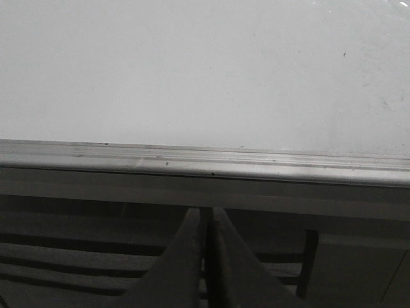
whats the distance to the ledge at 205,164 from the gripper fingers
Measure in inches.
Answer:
4.3 in.
